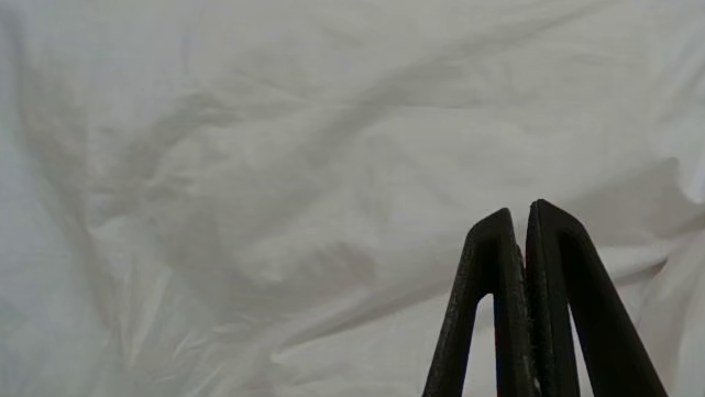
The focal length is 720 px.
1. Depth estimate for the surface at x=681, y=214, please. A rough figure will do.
374 mm.
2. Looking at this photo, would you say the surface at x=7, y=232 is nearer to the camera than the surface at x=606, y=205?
No.
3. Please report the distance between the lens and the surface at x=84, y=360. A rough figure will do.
491 mm.
